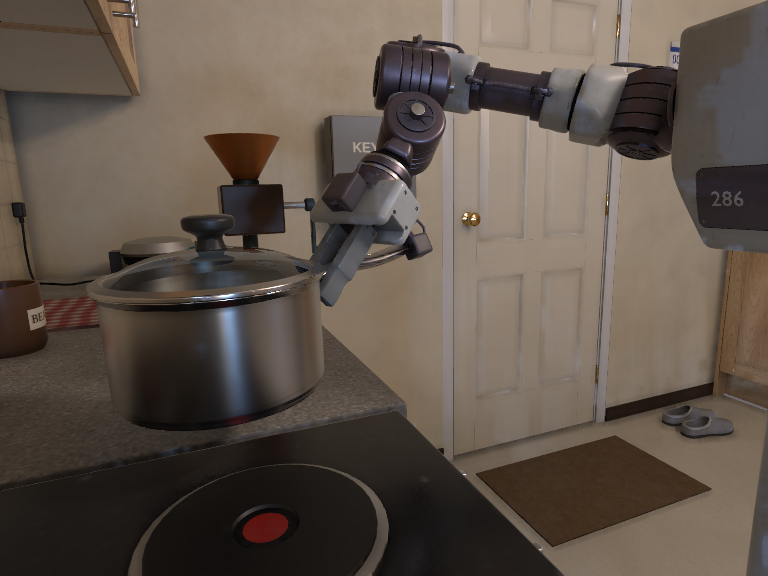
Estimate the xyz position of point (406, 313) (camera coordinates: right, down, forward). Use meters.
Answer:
(0.087, 0.099, 1.872)

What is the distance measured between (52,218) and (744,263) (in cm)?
294.0

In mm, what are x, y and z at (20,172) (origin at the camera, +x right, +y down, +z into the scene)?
(-1010, -321, 1346)

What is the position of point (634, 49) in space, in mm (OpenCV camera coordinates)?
(1070, -1019, 2069)

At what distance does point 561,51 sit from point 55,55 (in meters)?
1.77

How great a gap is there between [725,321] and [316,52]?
2413mm

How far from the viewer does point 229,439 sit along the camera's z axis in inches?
17.66

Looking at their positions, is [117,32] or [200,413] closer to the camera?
[200,413]

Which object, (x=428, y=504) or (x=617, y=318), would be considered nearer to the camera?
(x=428, y=504)

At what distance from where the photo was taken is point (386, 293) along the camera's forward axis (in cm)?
182.6

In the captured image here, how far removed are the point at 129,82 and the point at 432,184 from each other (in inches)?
40.43

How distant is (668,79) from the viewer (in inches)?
24.62

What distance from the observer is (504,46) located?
1.86m

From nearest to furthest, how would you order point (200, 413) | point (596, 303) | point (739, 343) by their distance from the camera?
point (200, 413)
point (596, 303)
point (739, 343)

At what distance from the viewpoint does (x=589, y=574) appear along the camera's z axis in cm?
144.1

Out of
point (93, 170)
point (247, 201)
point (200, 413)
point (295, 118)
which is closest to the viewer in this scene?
point (200, 413)

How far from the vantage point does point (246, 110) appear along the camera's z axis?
5.040ft

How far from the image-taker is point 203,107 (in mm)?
1489

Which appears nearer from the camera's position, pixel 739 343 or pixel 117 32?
pixel 117 32

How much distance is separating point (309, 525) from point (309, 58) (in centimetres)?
156.9

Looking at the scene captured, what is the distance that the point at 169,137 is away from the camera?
146.8 centimetres

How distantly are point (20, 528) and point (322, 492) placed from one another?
0.668 ft

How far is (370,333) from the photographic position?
6.002ft
